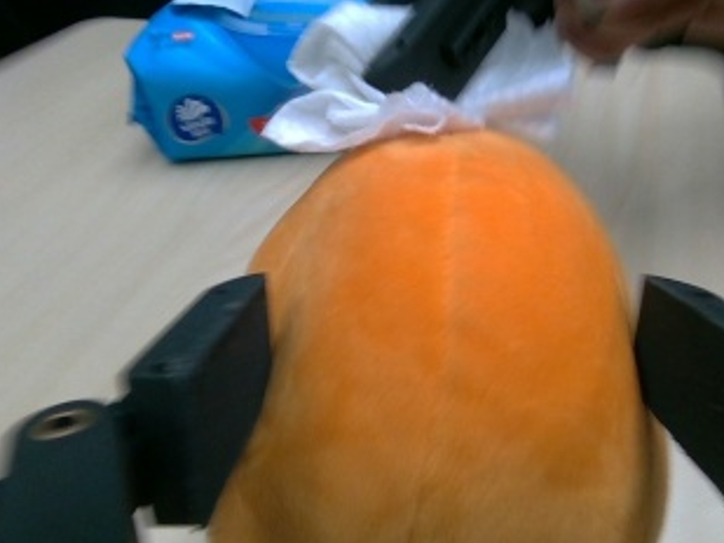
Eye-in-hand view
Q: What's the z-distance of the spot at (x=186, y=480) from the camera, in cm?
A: Approx. 6.8 cm.
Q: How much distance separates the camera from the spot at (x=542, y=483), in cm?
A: Approx. 7.5 cm.
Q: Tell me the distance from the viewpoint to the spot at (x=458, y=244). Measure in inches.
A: Approx. 3.4 in.
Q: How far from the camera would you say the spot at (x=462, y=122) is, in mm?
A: Approx. 130 mm.
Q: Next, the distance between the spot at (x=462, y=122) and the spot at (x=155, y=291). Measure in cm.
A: Approx. 18.3 cm.
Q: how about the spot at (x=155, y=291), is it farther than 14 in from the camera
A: No.
